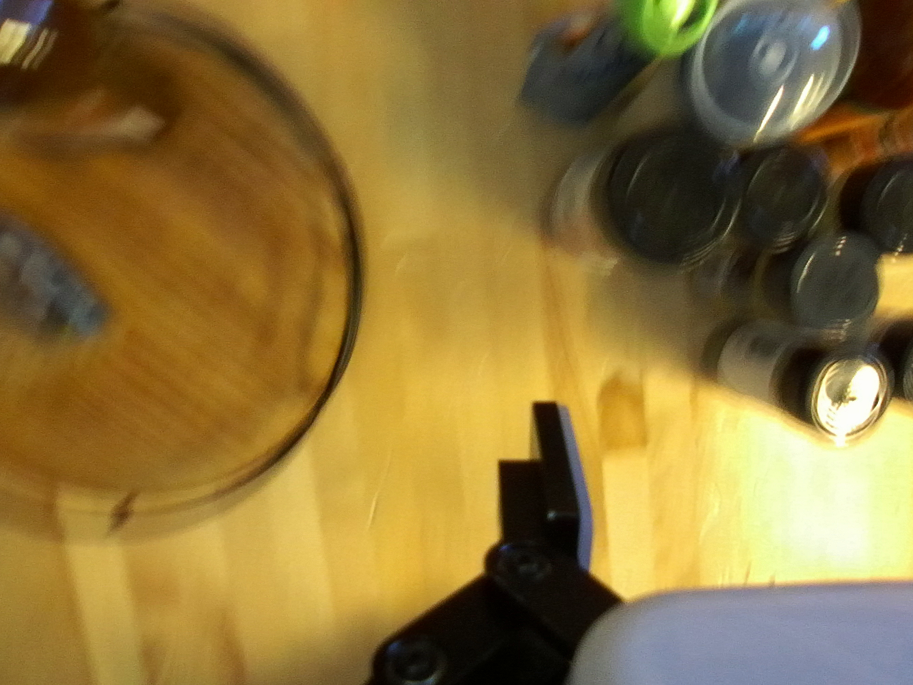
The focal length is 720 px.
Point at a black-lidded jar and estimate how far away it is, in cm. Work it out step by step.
Location: (894, 204)
Edge pixels: (890, 158), (905, 253)
Apparent size = √((905 - 890)² + (253 - 158)²) = 96 px
Real size ≈ 4.1 cm
Distance from the camera = focal length · real size / apparent size = 720 · 4.1 / 96 = 30.7 cm
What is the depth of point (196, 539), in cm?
41.3
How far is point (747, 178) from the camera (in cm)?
29.7
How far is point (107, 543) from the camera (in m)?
0.408
